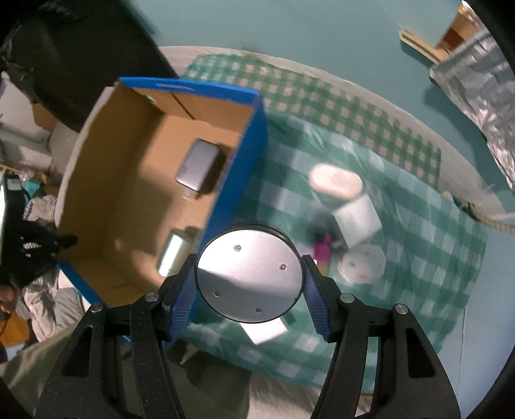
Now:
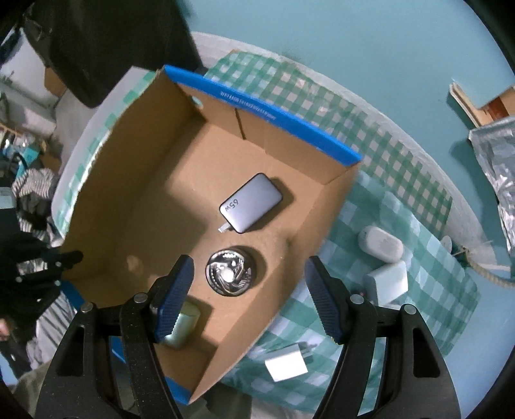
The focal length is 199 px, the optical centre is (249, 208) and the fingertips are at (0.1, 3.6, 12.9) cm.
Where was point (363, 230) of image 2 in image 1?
[310, 169]
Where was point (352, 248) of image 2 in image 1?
[307, 191]
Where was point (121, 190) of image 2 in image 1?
[103, 182]
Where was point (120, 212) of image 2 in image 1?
[106, 201]
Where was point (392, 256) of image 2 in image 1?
[349, 189]
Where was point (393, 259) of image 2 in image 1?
[352, 193]
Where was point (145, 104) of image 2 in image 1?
[111, 110]
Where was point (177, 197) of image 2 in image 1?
[148, 180]
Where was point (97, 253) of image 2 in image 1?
[91, 240]
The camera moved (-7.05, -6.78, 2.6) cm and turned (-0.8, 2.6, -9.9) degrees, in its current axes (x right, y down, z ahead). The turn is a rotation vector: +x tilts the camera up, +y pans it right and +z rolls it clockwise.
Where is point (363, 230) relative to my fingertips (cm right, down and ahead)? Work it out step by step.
Match in image 1: (310, 169)
Lens distortion: too large to triangulate
Depth by eye: about 22.8 cm
Right of the camera: about 14.9 cm
Down from the camera: about 2.8 cm
Offset = (right, down, depth) - fingertips = (14.9, 2.8, 22.8) - (0.1, 3.6, 12.9) = (14.8, -0.8, 9.9) cm
Between the fingers? no
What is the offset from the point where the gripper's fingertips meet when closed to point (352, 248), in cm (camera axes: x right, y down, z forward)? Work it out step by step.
Match in image 1: (307, 191)
Lens distortion: too large to triangulate
Depth by eye: about 24.0 cm
Right of the camera: about 13.9 cm
Down from the camera: about 5.3 cm
Offset = (right, down, depth) - fingertips = (13.9, 5.3, 24.0) - (0.1, 3.6, 12.9) = (13.8, 1.7, 11.1) cm
Between the fingers? no
